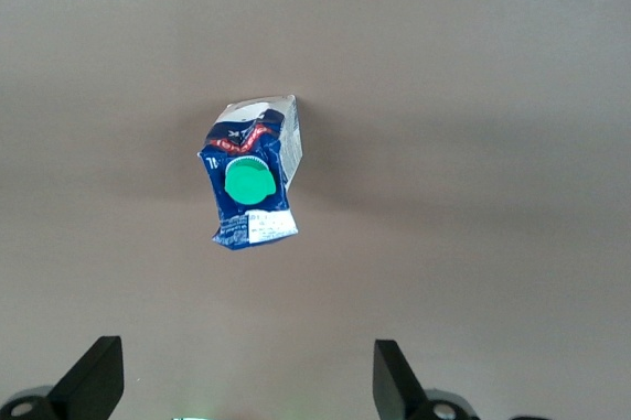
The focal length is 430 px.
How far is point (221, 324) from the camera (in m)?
0.58
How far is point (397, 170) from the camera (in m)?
0.48
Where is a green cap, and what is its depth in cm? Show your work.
Location: (249, 182)
Edges: (226, 191), (269, 169)
Span in pixels = sqrt((269 - 226)**2 + (191 - 169)**2) = 48 px
Real span ~ 3.5 cm
Depth = focal length * real span / span in pixels = 430 * 3.5 / 48 = 31.4 cm
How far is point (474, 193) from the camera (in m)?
0.49
